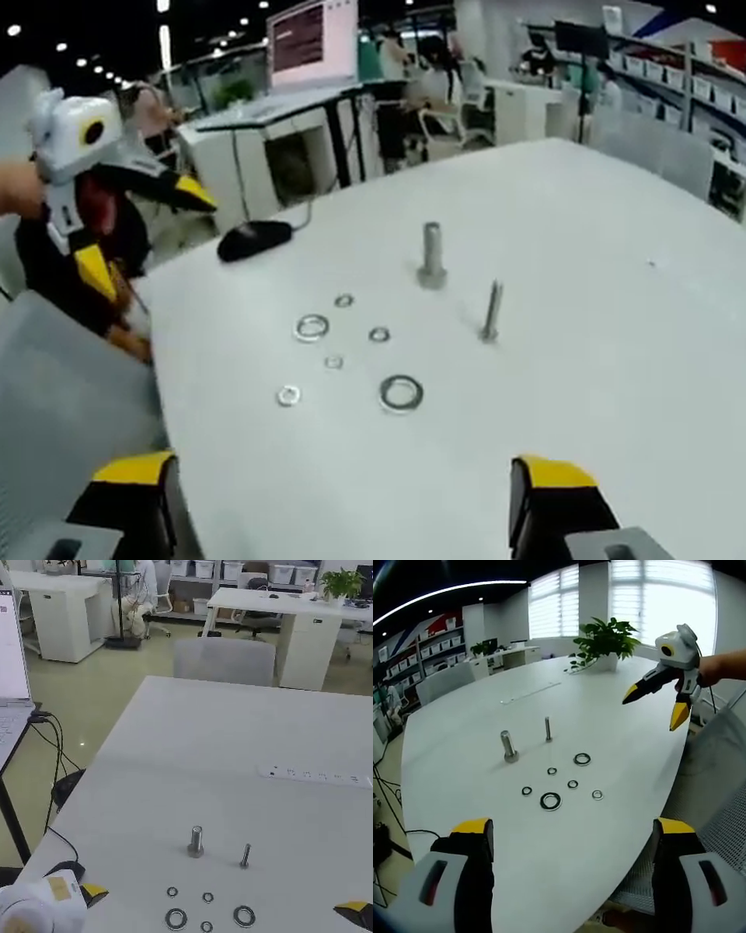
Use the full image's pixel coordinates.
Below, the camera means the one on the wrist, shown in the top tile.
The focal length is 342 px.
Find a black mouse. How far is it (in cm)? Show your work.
Location: (254, 240)
Opposite edges: (218, 252), (286, 223)
Apparent size = √((286 - 218)² + (252 - 223)²) = 74 px
Physical size ≈ 10.3 cm
Distance = focal length × physical size / apparent size = 342 × 10.3 / 74 = 47.6 cm
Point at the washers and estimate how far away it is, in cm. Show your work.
Location: (401, 391)
Opposite edges: (380, 392), (423, 392)
Apparent size = 423 - 380 = 43 px
Physical size ≈ 3.4 cm
Distance = focal length × physical size / apparent size = 342 × 3.4 / 43 = 27.0 cm
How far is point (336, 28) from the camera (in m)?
0.51
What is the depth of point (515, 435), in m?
0.21
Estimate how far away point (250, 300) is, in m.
0.38
